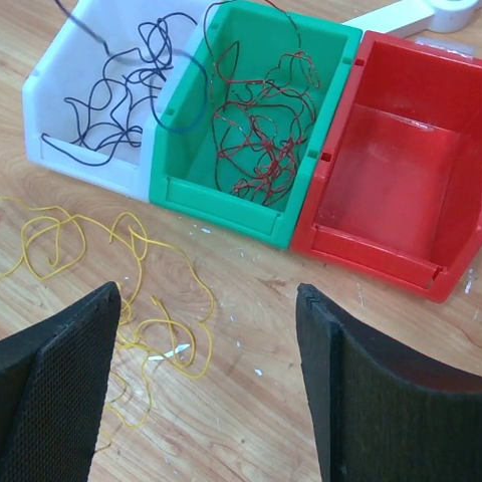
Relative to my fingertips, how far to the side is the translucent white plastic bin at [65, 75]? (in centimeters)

13.3 centimeters left.

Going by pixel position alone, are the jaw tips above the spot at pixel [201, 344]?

Yes.

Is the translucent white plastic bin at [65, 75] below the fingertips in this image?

No.

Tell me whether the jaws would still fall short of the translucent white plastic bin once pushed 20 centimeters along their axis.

Yes.

